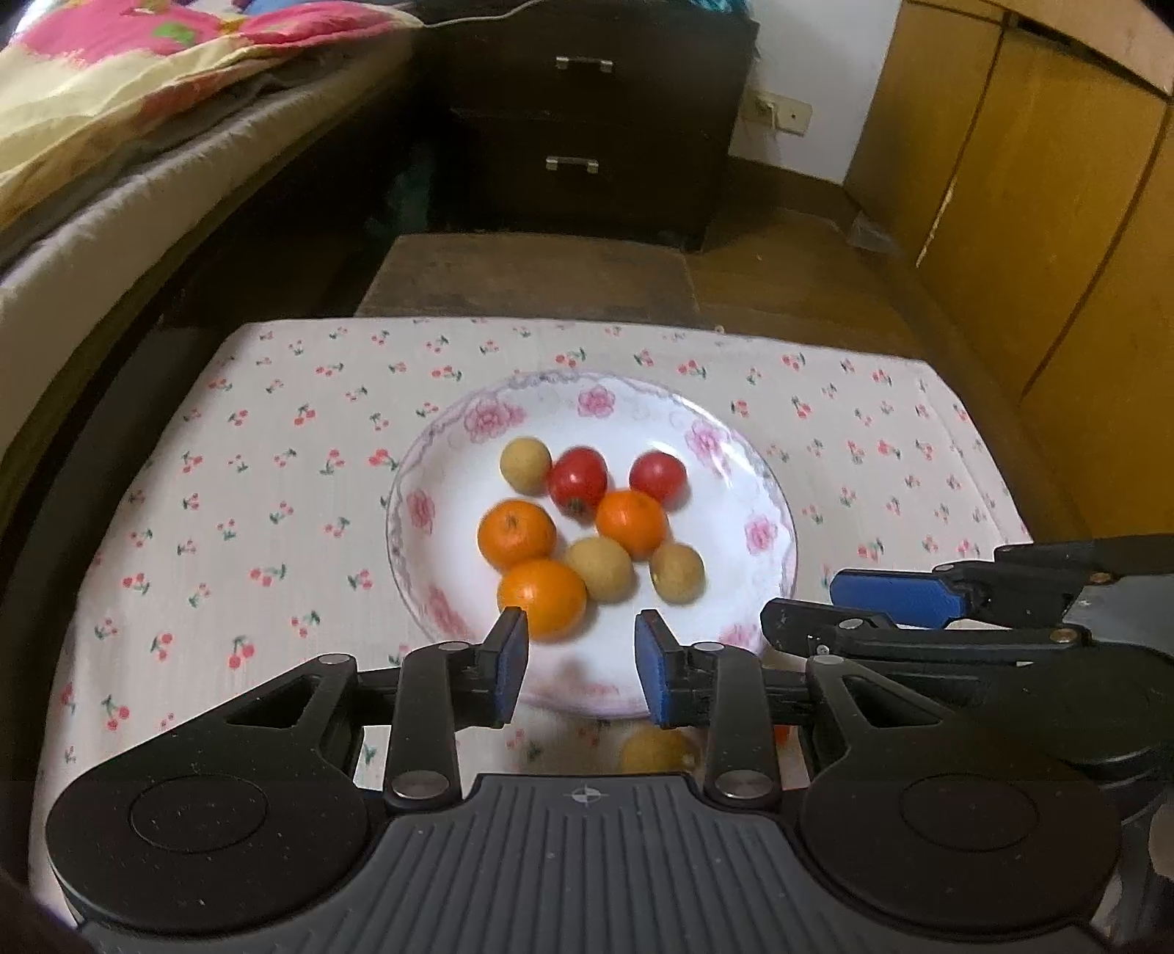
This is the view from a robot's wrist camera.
For a 1 centimeter opening, is the tan round fruit at pixel x=601, y=561 narrow enough? (yes/no)
no
Which is the far one, the tan round fruit at pixel x=601, y=561 or the white floral plate? Use a full sentence.
Given the tan round fruit at pixel x=601, y=561 and the white floral plate, the farther one from the lens is the white floral plate.
Does the red tomato at pixel x=577, y=481 fit in 6.7 centimeters of space side to side? (yes/no)
yes
The red tomato at pixel x=577, y=481 — depth? Round it. Use a full sentence.
The estimated depth of the red tomato at pixel x=577, y=481 from the camera is 26 centimeters.
i need the depth for the small pale yellow round fruit at pixel x=523, y=461
Round it. Use a full sentence.
Seen from the camera, the small pale yellow round fruit at pixel x=523, y=461 lies at a depth of 26 centimeters.
